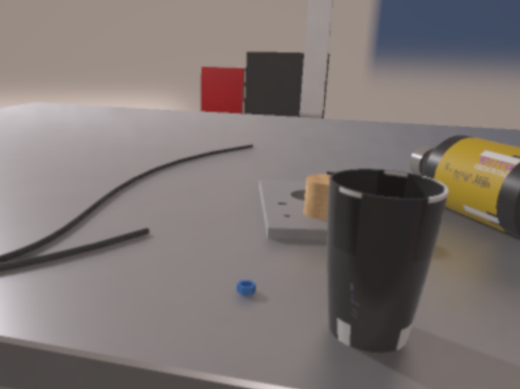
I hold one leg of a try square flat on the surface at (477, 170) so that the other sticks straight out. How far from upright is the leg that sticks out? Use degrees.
63 deg
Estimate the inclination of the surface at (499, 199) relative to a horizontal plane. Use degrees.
90 deg
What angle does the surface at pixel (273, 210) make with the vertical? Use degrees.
90 deg
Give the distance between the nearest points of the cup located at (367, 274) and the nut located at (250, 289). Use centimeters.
4 cm
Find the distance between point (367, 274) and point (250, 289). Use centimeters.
8 cm
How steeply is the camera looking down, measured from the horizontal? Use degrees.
17 deg
